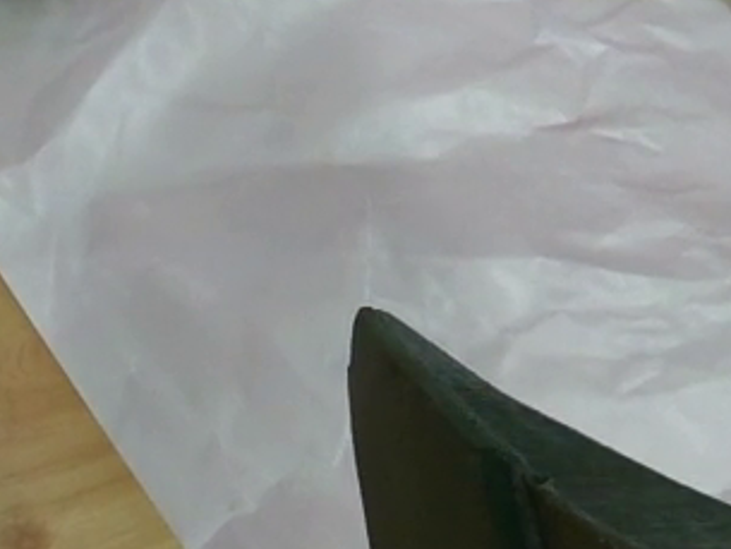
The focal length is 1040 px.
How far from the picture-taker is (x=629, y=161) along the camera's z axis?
0.37 meters

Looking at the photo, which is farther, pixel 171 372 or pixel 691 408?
pixel 691 408

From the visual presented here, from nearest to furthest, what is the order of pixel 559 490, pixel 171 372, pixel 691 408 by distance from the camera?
pixel 559 490 < pixel 171 372 < pixel 691 408

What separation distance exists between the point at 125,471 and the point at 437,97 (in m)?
0.16

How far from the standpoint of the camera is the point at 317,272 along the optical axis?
0.34m

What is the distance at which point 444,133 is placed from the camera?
1.174 ft

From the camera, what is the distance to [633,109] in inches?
14.67

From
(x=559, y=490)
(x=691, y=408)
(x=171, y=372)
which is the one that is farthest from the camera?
(x=691, y=408)

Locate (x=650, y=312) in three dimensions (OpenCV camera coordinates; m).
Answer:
(0.088, 0.011, 0.358)

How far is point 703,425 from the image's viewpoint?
354 mm

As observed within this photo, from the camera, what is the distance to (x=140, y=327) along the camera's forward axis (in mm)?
331

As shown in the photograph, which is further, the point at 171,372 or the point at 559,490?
the point at 171,372

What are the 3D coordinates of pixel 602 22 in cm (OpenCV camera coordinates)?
(7.9, -8.7, 37.4)

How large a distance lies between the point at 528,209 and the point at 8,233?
17.1 cm

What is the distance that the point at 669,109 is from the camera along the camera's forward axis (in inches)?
14.79

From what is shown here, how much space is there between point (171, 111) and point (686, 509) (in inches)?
10.81

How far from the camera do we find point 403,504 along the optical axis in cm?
12.3

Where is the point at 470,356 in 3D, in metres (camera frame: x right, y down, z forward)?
(0.031, 0.025, 0.349)

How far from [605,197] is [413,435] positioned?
26.0cm

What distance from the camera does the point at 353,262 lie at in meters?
0.35

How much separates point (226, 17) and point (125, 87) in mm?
42

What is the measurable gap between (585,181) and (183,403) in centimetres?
15.2
